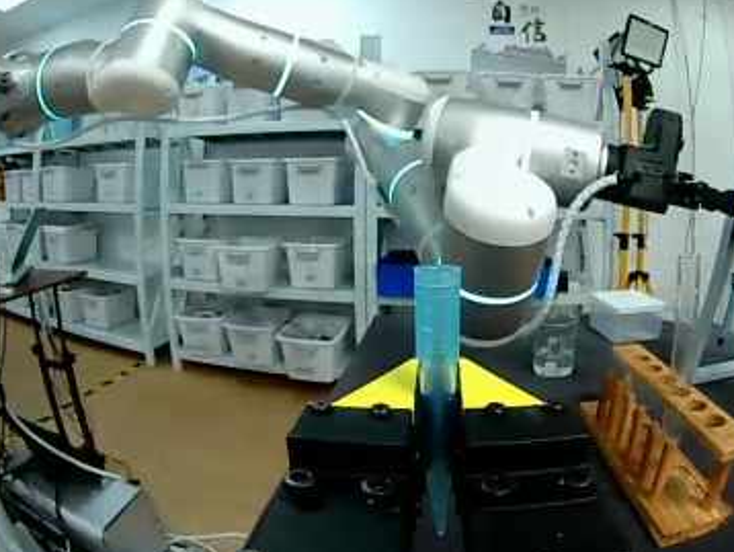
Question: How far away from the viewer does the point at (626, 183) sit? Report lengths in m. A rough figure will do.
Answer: about 0.4 m

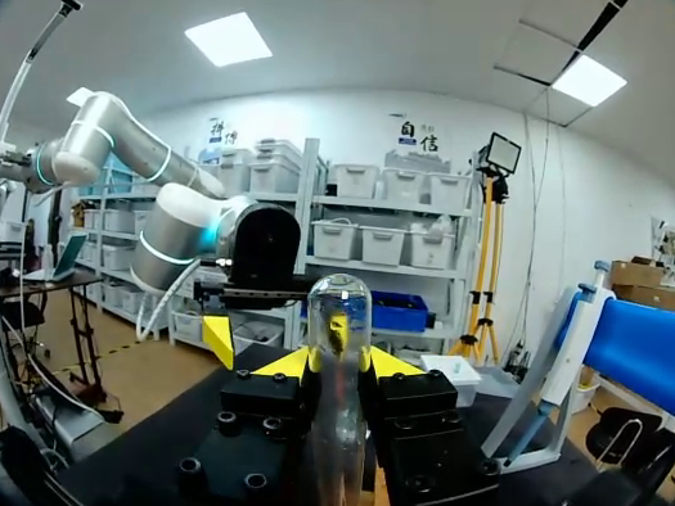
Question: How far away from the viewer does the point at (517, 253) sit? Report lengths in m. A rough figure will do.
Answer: about 2.1 m

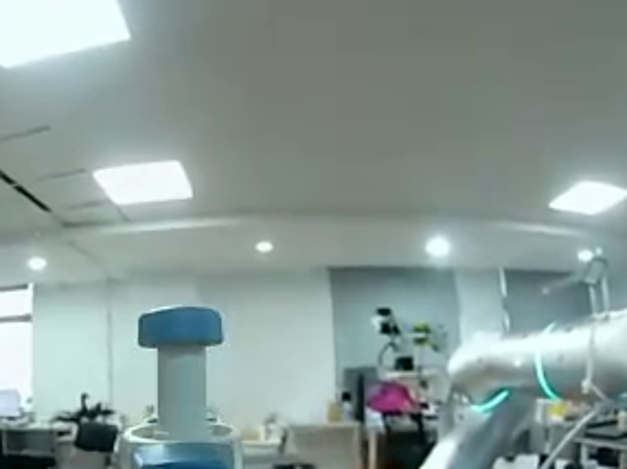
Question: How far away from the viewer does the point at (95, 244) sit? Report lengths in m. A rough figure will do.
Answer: about 4.0 m

